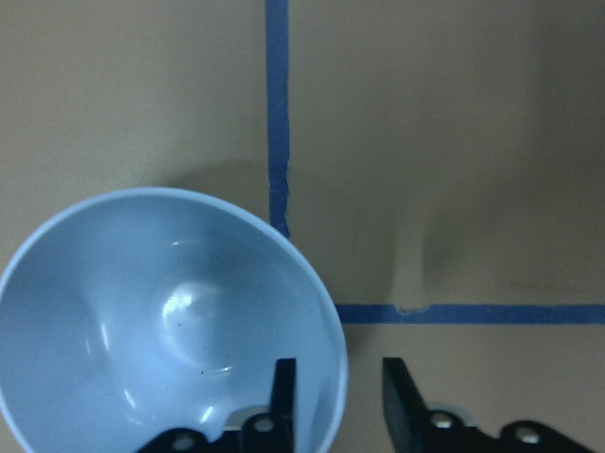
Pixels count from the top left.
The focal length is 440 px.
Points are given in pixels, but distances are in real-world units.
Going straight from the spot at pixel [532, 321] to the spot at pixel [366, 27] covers 15cm.
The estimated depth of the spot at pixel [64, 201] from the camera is 21cm.
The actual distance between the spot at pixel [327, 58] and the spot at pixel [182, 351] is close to 15cm.
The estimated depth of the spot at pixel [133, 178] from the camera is 21cm.
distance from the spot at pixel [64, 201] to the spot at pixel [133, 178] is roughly 4cm
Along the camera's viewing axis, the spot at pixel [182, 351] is 21cm out.
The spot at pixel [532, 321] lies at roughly 21cm from the camera.
